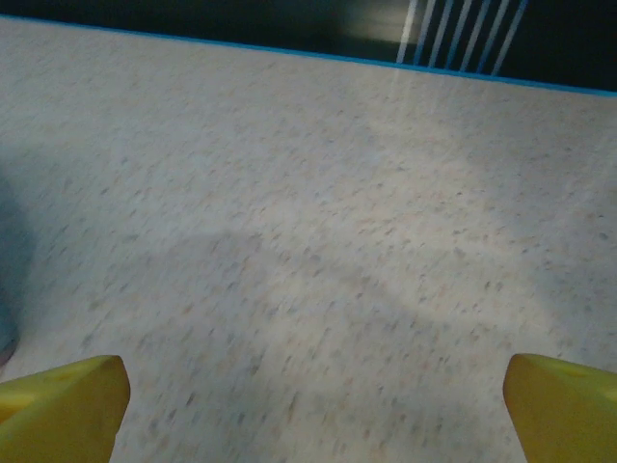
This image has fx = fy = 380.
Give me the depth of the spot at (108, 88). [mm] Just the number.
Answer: 320
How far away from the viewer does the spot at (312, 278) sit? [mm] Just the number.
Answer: 198
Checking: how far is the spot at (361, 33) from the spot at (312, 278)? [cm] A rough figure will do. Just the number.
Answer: 34
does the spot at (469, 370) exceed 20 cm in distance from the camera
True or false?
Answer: false
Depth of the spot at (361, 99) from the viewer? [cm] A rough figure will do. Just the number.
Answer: 34
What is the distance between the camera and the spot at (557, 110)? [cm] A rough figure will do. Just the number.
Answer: 36
